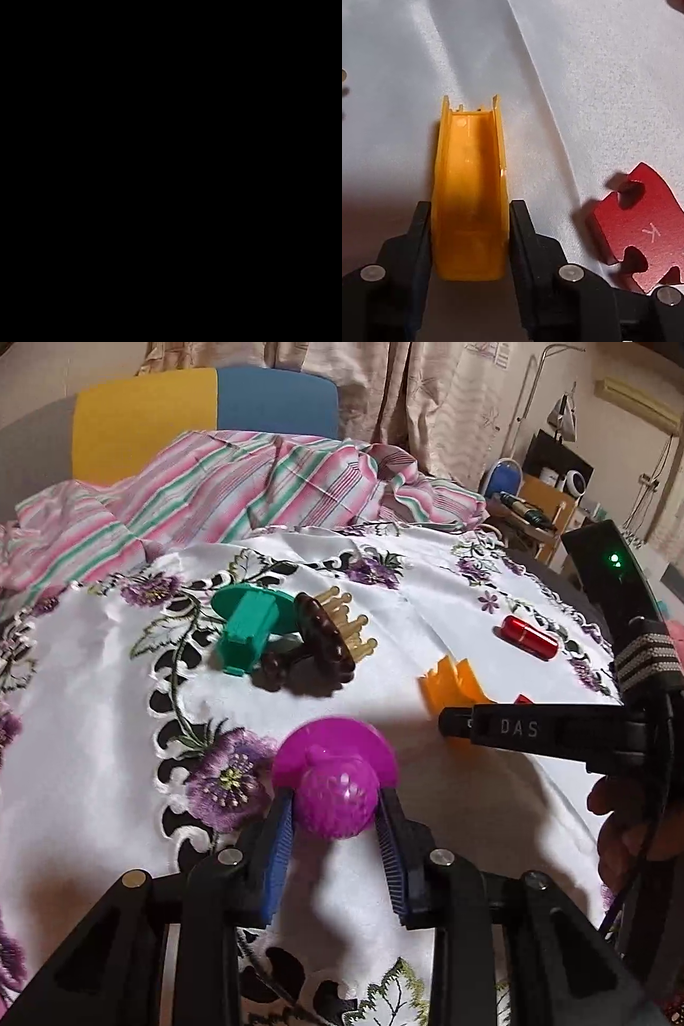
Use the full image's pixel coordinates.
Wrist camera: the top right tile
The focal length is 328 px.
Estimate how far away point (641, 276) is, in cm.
9.0
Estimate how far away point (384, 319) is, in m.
0.07
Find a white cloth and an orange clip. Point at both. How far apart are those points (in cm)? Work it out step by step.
White cloth: pixel (578, 73), depth ≈ 14.3 cm
Orange clip: pixel (469, 179), depth ≈ 11.2 cm
Gap in the image plane ≈ 6.6 cm
Depth gap = 14.3 − 11.2 = 3.1 cm
Total distance = √(gap in the image plane² + depth gap²) = √(6.6² + 3.1²) = 7.3 cm
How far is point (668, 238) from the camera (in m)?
0.09
